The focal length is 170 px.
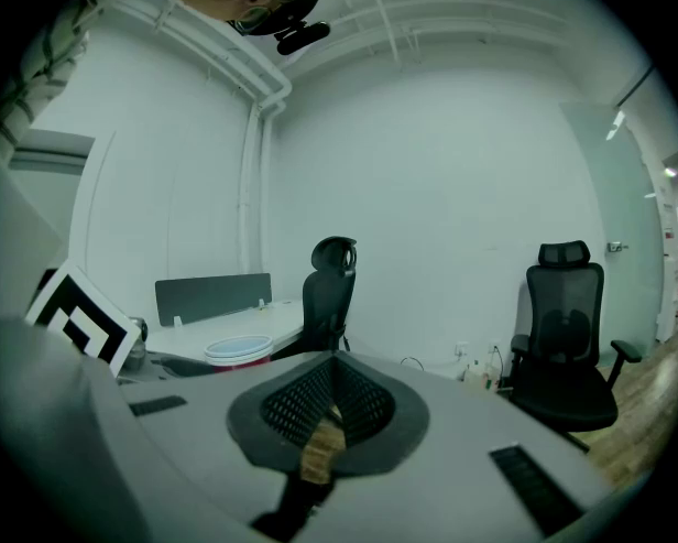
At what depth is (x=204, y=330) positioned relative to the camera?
62.1 centimetres

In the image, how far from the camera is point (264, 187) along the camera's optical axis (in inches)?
51.58

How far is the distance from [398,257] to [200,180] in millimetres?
1479

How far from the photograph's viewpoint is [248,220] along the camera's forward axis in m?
1.183

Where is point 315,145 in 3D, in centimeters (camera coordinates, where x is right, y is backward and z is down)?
(-20.9, -129.4, -114.1)

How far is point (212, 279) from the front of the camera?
843 mm

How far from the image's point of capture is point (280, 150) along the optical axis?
147.0cm

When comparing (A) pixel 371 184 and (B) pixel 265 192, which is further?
(B) pixel 265 192

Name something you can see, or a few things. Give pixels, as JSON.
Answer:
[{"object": "cups", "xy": [238, 350]}]

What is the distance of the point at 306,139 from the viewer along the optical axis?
132.8 centimetres

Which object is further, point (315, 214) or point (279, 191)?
point (279, 191)

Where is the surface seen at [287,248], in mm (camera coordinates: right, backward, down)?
(-446, -1405, -202)

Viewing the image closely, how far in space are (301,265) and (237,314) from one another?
2.070 feet

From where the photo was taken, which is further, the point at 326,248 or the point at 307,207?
the point at 307,207

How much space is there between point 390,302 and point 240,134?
1.898m

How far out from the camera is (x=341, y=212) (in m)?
1.234

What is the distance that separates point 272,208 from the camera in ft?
4.516

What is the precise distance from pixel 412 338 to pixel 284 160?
1.922 m
